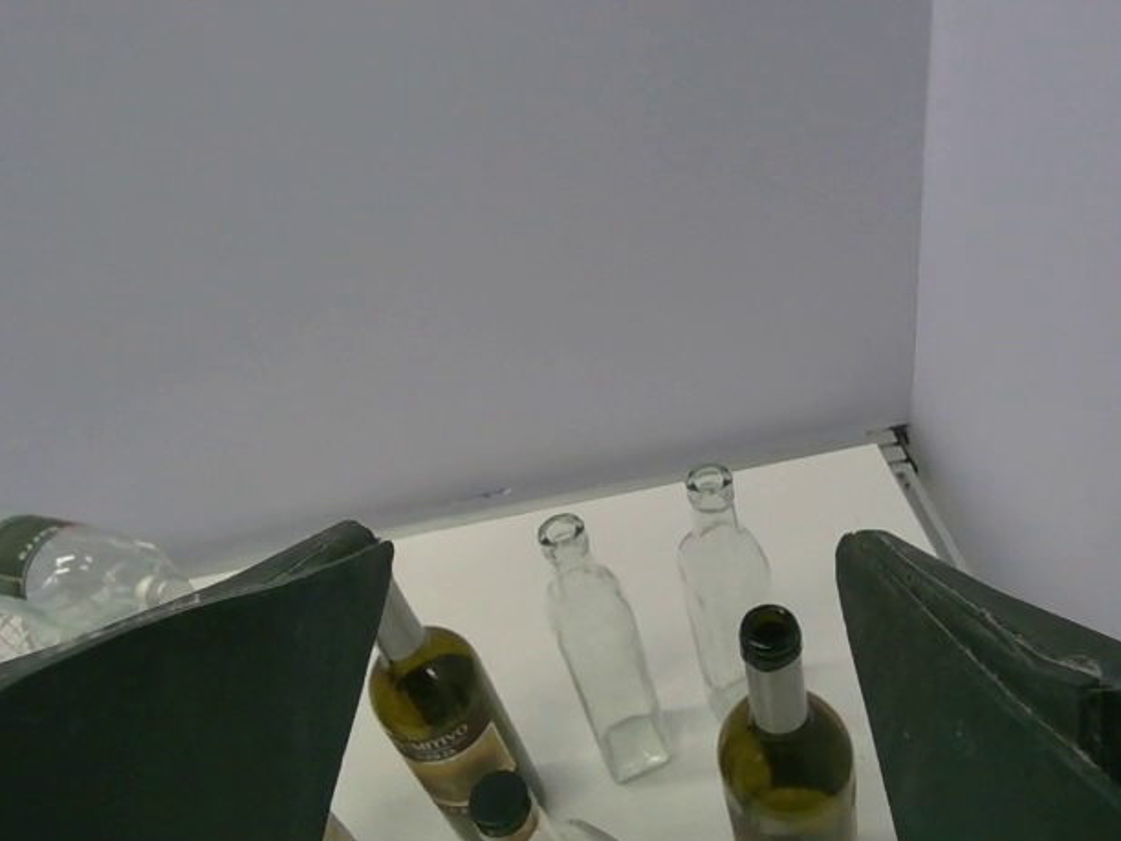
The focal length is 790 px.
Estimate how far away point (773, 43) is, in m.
0.644
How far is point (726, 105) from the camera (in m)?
0.673
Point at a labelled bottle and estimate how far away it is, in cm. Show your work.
Position in the image: (436, 704)
Edges: (395, 747), (489, 683)
Span in the image = √((489 − 395)² + (747 − 683)²) = 114 px
True span ≈ 6.9 cm
Depth = focal length × true span ÷ span in the image = 790 × 6.9 ÷ 114 = 47.8 cm
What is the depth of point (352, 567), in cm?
12.8
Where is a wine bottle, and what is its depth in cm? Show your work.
Position in the image: (786, 752)
Edges: (718, 745), (850, 740)
Span in the image = √((850 − 718)² + (745 − 740)²) = 132 px
True span ≈ 6.8 cm
Depth = focal length × true span ÷ span in the image = 790 × 6.8 ÷ 132 = 40.7 cm
